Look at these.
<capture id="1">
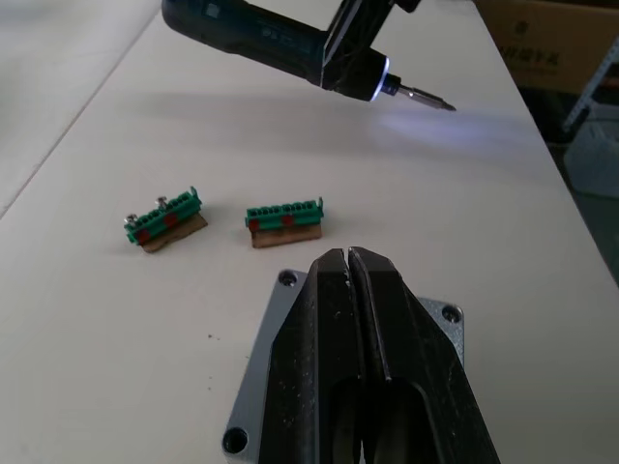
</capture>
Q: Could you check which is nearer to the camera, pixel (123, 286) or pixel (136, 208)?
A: pixel (123, 286)
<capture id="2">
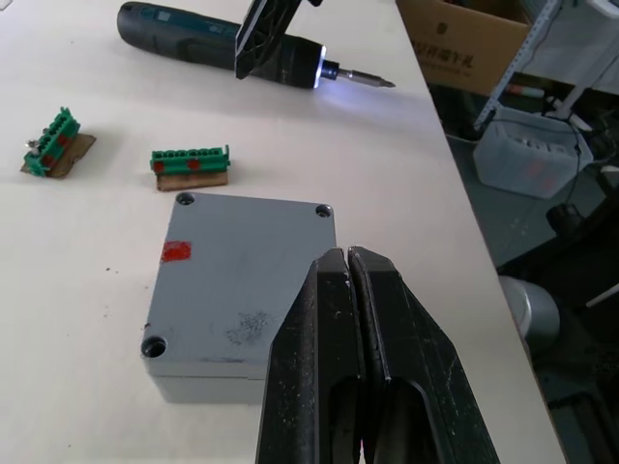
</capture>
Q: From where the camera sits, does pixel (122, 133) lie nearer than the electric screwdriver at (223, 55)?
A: yes
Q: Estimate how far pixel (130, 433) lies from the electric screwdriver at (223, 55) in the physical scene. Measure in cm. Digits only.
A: 27.1
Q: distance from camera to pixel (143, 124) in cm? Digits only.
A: 27.5
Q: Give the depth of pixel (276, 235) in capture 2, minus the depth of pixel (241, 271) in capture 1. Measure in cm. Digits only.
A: -6.6
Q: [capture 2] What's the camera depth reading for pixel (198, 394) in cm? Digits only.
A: 15.5
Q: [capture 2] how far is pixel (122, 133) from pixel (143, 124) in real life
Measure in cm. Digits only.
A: 1.7
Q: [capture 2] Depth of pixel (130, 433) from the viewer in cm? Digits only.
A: 15.9
